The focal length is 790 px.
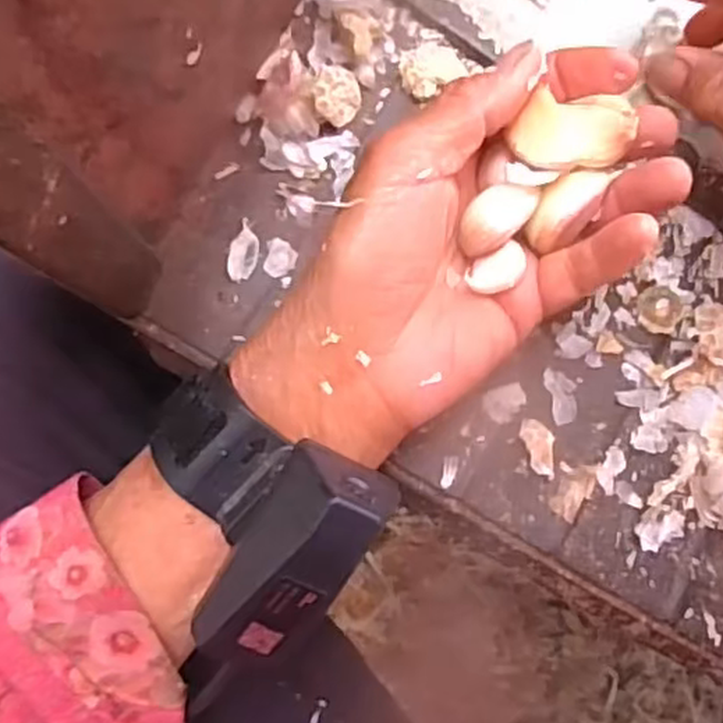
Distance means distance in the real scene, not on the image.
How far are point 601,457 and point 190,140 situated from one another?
19.4cm

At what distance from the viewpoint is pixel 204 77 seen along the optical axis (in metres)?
0.258

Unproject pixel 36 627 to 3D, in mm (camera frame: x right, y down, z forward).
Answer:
(-98, 81, 244)

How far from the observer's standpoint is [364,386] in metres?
0.246

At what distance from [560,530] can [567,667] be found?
372 millimetres

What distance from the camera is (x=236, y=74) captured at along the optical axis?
0.285m

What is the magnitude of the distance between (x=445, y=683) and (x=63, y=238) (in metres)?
0.509

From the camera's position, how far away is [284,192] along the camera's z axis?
1.007ft

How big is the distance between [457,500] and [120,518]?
0.401ft

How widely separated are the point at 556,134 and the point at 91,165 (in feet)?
0.478

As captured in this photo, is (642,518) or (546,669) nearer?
(642,518)

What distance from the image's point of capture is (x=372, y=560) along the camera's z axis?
643mm

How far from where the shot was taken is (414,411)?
9.95 inches

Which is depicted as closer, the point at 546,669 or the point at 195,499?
the point at 195,499

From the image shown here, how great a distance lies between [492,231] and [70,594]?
177 millimetres

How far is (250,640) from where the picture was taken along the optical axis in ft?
0.739

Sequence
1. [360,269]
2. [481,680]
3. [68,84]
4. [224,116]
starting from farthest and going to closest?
[481,680] → [224,116] → [360,269] → [68,84]

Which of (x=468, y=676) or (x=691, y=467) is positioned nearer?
(x=691, y=467)

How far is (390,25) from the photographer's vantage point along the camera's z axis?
1.044ft

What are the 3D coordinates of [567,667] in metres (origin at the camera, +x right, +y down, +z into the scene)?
(0.167, 0.249, 0.611)

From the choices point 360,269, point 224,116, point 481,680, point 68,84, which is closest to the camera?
point 68,84

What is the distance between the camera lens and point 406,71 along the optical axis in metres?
0.313

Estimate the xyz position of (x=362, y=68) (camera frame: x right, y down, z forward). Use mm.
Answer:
(1, -112, 313)
